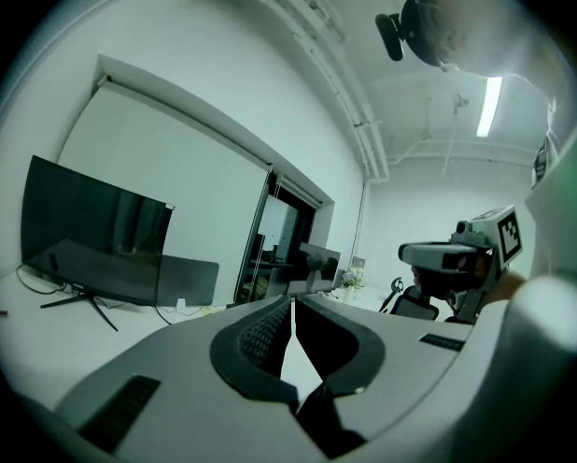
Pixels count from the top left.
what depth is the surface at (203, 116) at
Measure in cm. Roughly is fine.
63 cm
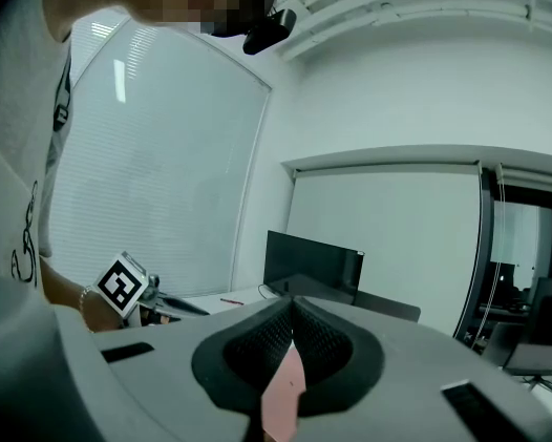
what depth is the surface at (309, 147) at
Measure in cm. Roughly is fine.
110 cm
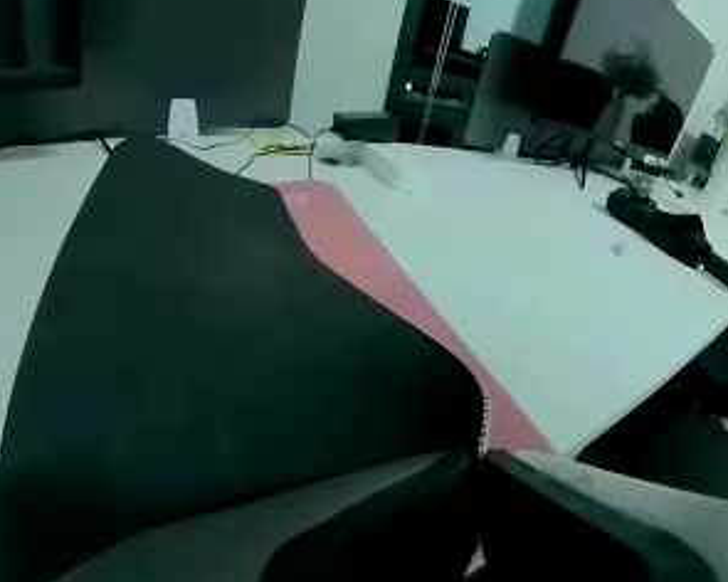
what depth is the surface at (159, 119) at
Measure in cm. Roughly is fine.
52 cm
